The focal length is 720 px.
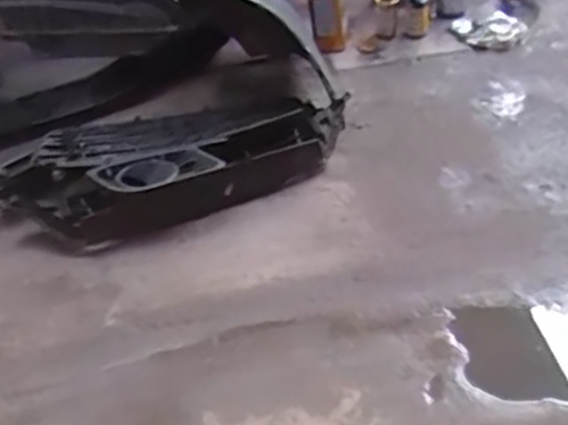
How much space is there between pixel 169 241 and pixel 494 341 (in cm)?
77.9

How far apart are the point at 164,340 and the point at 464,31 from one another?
1.34 metres

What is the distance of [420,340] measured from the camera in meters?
1.47

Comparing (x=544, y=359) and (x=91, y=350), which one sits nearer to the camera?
(x=544, y=359)

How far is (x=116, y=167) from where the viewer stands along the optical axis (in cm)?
172.3

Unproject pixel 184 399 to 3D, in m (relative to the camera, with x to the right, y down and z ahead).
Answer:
(-0.197, 0.372, 1.435)

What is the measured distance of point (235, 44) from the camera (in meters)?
2.22

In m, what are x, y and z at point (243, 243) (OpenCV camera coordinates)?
(-0.098, 0.075, 1.731)

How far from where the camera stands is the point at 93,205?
1708mm

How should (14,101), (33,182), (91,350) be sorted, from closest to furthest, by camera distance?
(91,350)
(33,182)
(14,101)

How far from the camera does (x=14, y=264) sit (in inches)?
66.00

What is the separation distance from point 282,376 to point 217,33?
1219mm

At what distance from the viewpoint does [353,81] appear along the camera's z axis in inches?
79.46

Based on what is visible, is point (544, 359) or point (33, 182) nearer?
point (544, 359)

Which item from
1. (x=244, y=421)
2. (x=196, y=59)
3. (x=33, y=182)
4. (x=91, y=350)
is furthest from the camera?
(x=196, y=59)

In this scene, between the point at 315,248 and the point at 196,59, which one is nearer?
the point at 315,248

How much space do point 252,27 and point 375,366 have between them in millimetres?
1180

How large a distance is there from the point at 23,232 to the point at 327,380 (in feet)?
2.68

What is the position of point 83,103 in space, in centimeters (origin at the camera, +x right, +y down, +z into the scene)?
(-57.6, -31.3, 207.9)

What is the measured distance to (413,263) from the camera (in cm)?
161.1

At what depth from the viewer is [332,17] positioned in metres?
2.07

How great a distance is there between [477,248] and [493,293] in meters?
0.13

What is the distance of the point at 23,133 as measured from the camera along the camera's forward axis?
6.467ft
